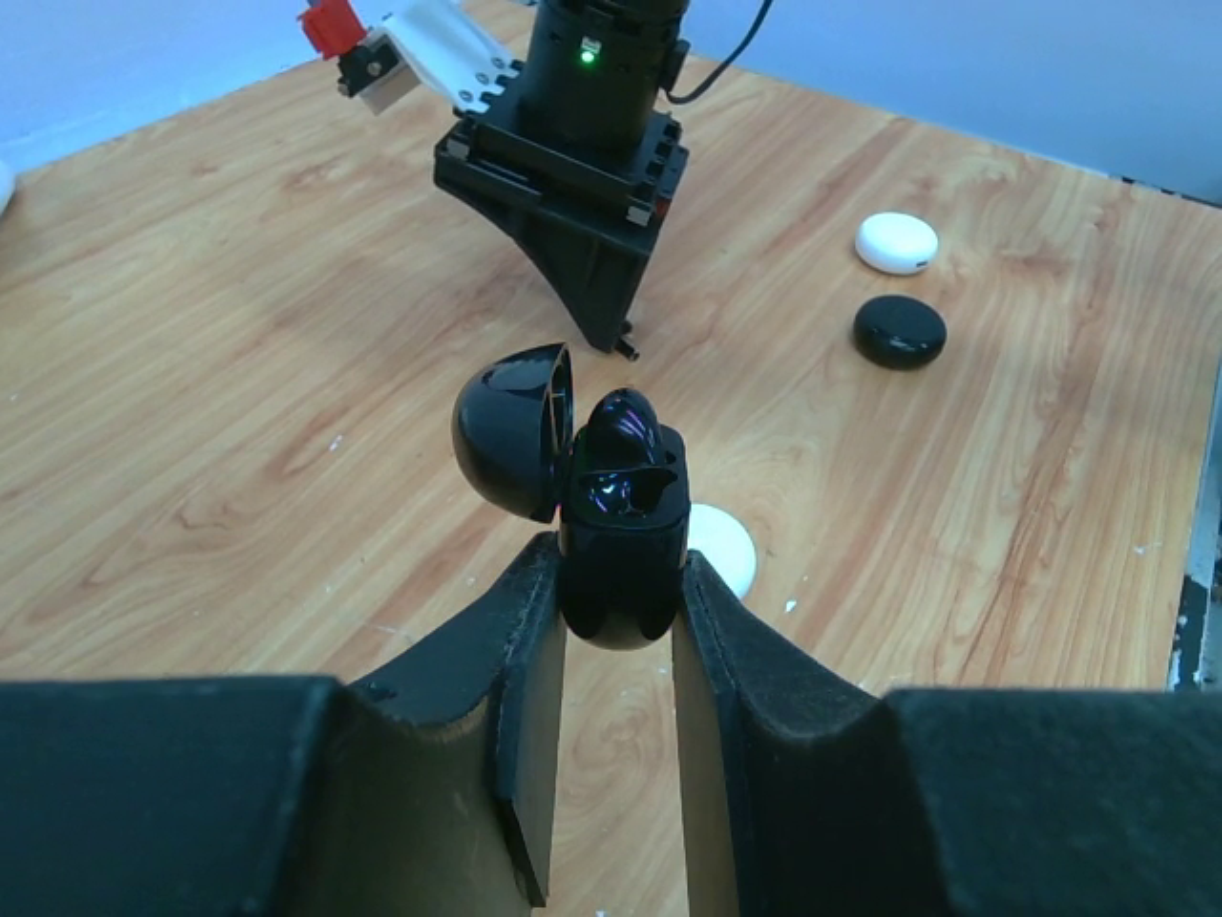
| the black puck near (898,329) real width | 4.8cm |
